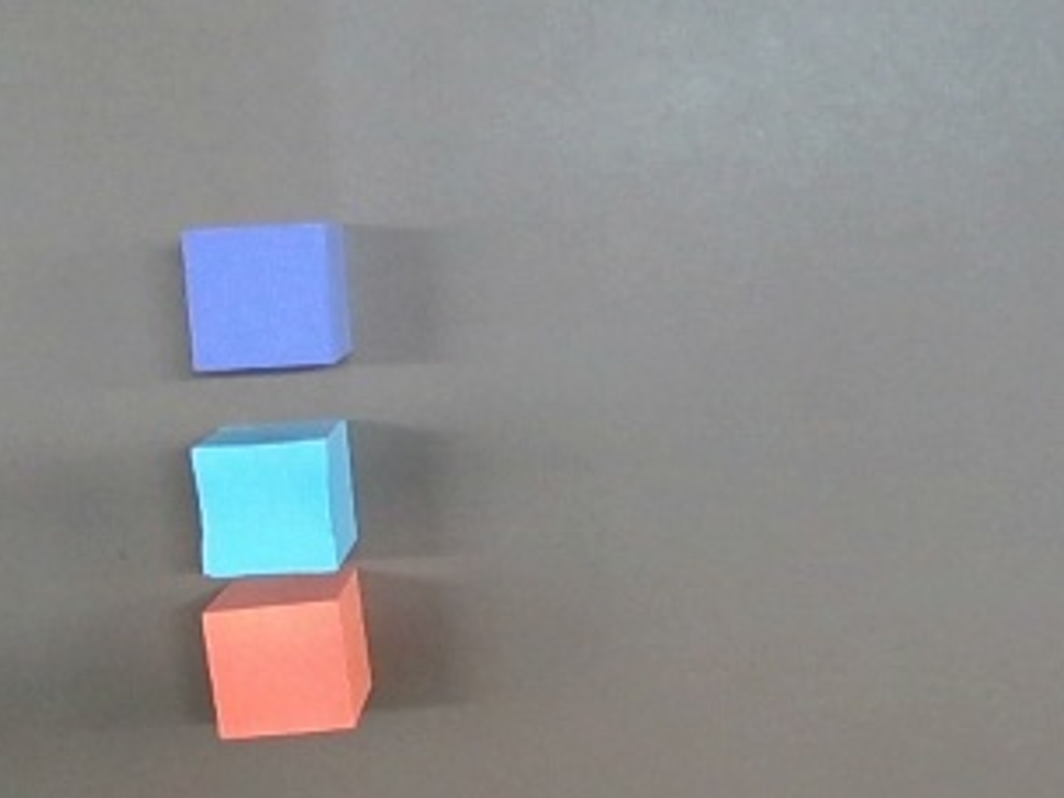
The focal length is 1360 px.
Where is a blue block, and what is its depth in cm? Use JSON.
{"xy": [271, 302], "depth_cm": 58.1}
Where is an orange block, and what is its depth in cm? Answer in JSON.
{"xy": [285, 635], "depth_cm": 60.5}
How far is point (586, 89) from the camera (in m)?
0.618
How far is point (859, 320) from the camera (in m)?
0.637
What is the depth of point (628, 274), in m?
0.635
